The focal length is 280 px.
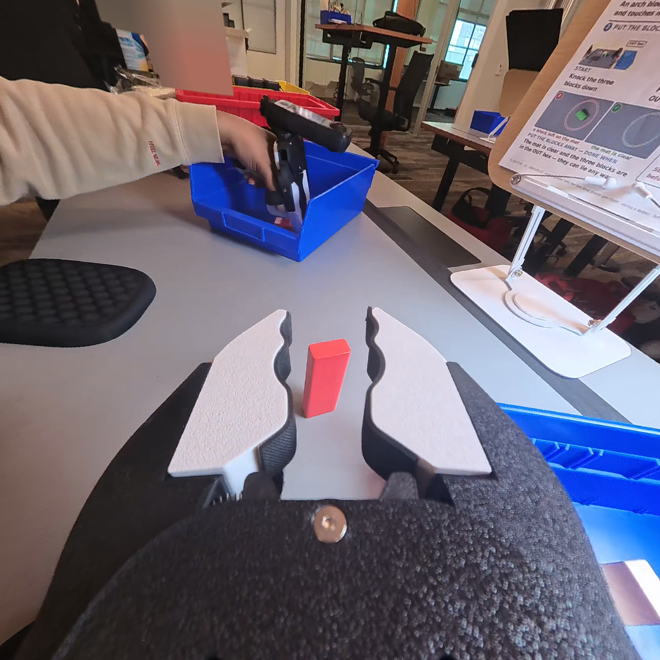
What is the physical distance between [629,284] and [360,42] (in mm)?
3140

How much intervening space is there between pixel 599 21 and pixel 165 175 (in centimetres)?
74.5

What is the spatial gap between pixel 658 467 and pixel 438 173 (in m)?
4.27

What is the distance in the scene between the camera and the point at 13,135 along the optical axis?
12.08 inches

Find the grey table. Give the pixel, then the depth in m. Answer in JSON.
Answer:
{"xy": [214, 303], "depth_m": 0.357}

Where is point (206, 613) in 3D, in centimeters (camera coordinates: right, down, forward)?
(-1.8, 4.1, 4.0)

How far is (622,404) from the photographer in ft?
1.05

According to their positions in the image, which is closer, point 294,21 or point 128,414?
point 128,414

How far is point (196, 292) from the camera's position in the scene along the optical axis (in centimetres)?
36.7

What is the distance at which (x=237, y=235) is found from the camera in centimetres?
45.5

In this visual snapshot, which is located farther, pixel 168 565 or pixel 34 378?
pixel 34 378

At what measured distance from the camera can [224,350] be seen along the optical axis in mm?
99

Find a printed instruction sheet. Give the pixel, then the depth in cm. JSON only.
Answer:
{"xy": [589, 107], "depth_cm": 30.3}

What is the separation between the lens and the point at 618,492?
0.22 m

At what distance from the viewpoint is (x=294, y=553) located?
4.6cm

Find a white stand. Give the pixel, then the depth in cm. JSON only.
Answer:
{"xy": [542, 321], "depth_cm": 40.2}

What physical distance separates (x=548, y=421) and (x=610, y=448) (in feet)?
0.17

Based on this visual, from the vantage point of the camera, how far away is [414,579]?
0.141ft

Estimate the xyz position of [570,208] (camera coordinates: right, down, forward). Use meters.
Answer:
(0.264, -0.134, 0.305)

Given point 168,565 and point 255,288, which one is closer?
point 168,565
